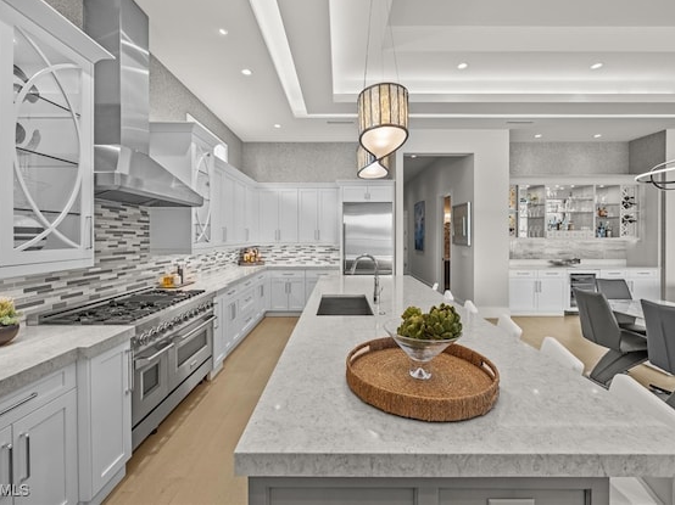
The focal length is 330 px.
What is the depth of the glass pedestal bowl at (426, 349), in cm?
110.8
